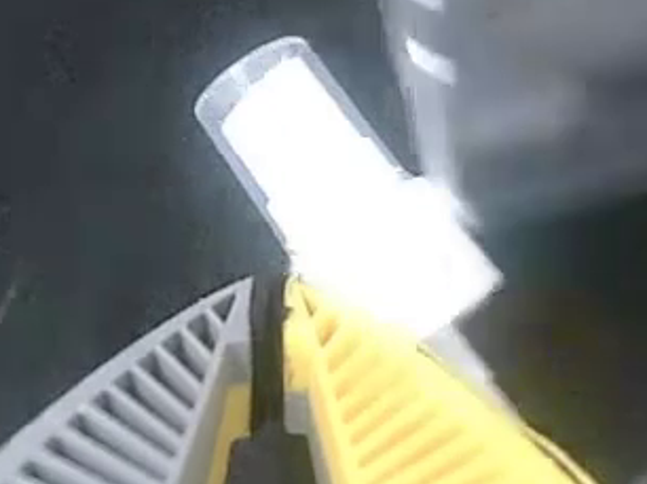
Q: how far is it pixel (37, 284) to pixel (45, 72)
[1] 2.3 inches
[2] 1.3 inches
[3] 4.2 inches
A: 2
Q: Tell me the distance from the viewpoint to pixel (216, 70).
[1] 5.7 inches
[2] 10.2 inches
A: 1
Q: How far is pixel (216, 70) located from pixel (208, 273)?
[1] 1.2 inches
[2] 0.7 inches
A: 1
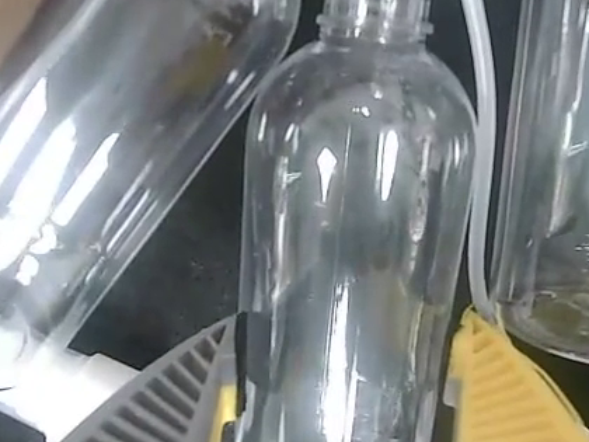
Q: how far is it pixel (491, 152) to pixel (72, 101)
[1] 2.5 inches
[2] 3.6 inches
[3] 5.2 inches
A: 2
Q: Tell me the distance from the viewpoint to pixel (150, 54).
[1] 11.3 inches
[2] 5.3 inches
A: 2
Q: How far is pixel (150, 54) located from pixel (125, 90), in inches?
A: 0.4 inches.
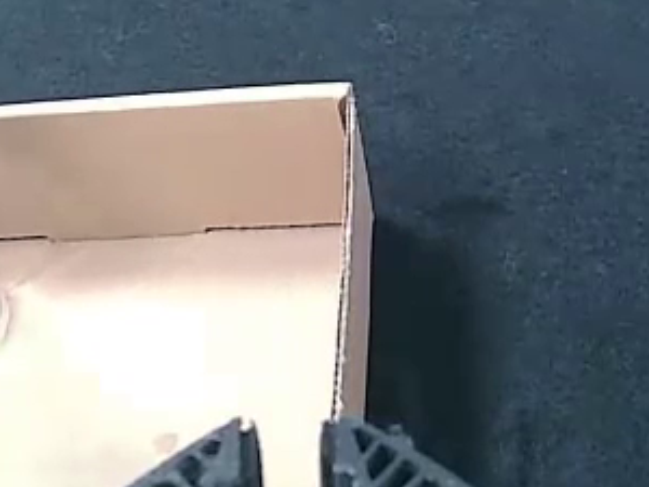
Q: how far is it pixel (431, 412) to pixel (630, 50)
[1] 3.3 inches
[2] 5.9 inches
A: 2
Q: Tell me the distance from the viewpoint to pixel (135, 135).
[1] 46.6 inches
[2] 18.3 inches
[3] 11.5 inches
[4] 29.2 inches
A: 3
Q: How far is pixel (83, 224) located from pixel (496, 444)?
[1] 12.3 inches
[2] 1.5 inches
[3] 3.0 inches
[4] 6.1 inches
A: 4
